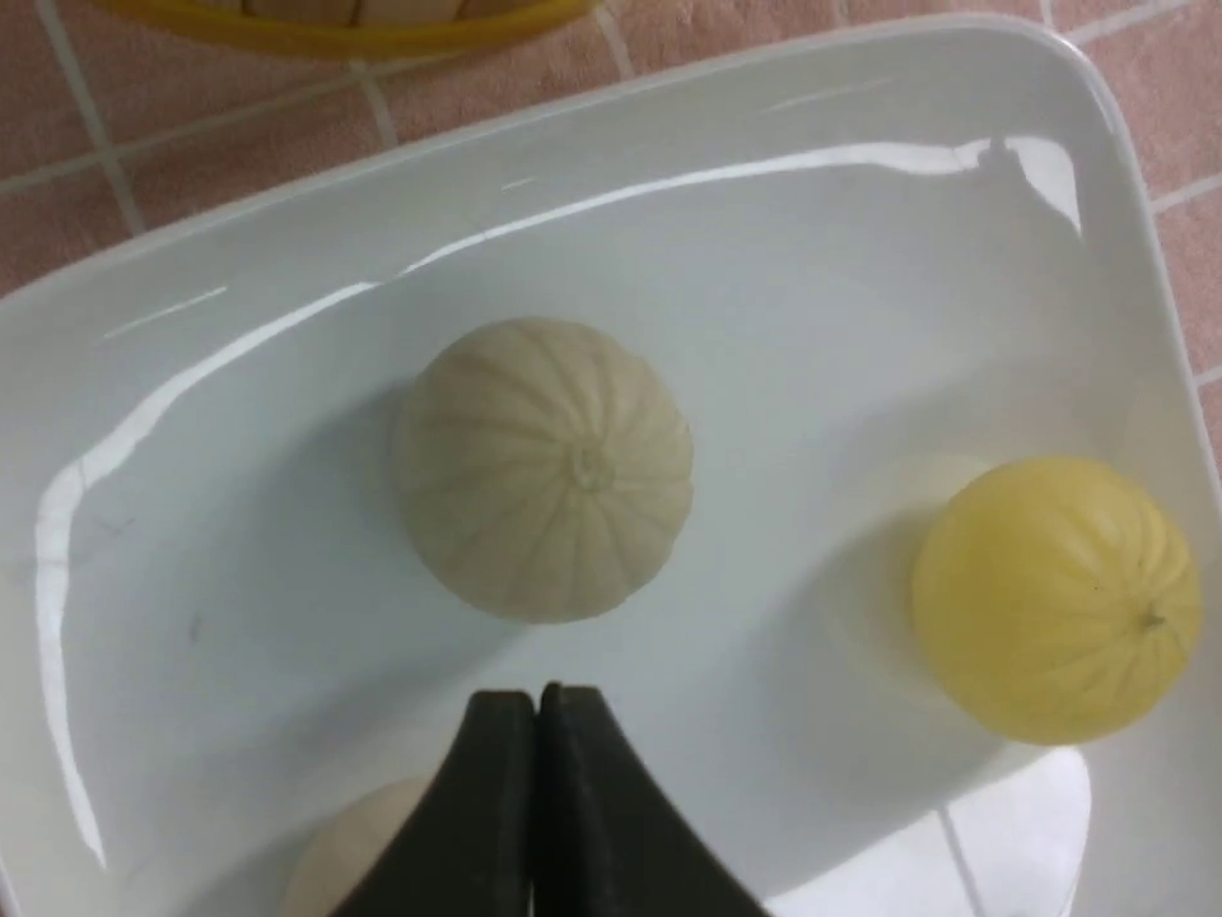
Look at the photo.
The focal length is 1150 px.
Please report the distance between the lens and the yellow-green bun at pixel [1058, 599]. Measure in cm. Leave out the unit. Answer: 20.2
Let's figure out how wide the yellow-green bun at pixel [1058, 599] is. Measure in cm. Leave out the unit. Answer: 5.1
